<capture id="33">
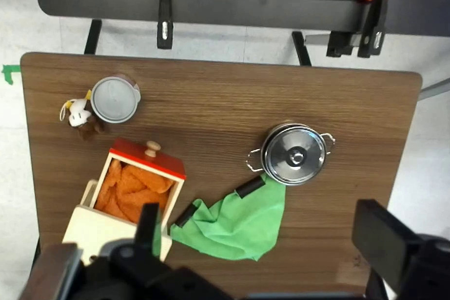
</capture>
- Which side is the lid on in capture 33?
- left
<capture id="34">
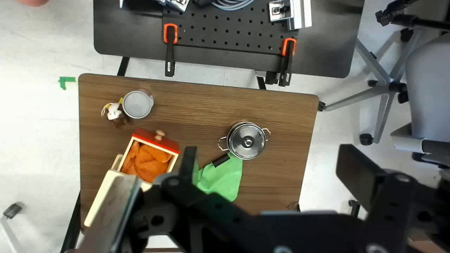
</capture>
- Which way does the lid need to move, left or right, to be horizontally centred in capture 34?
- right
